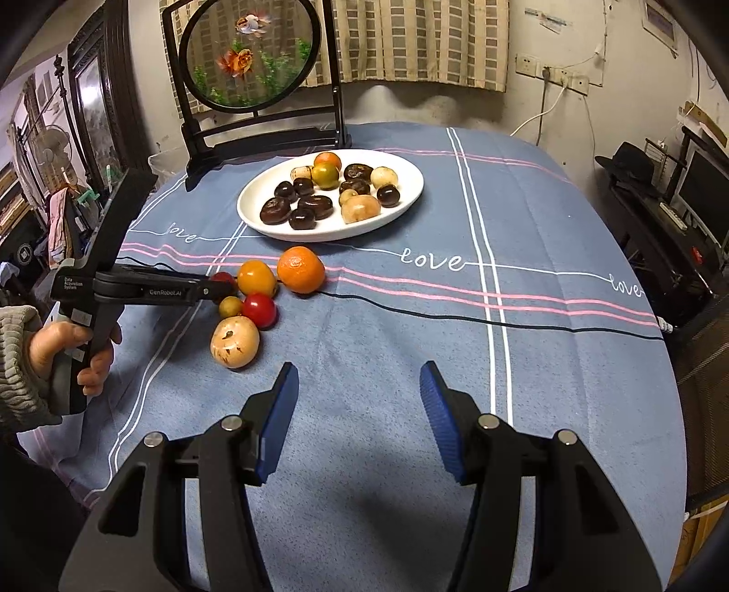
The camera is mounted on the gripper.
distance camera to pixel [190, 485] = 14.2cm
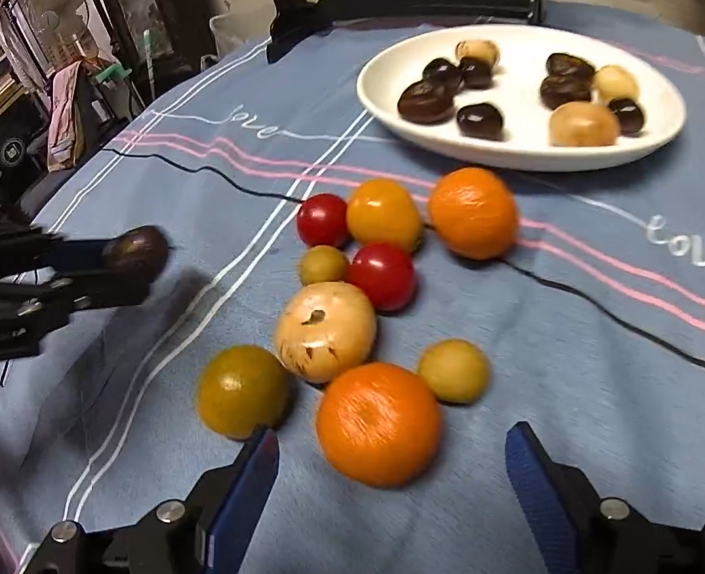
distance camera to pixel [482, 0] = 37.2cm
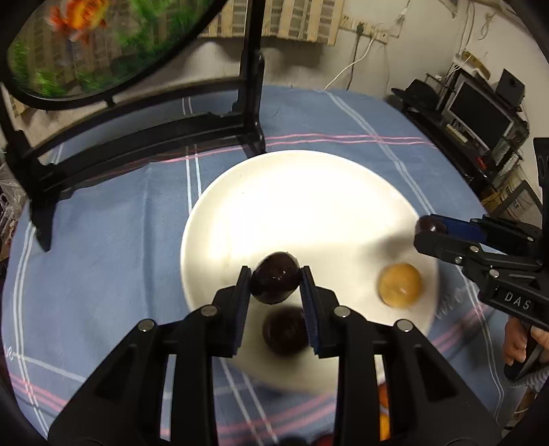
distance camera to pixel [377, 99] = 45.9cm
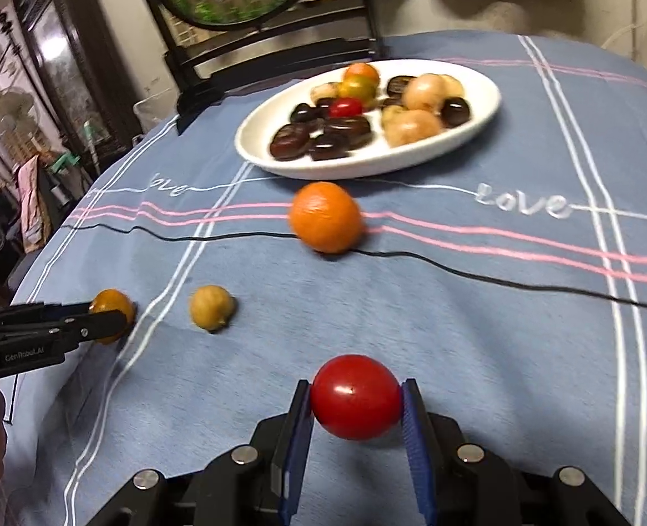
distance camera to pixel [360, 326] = 17.5cm
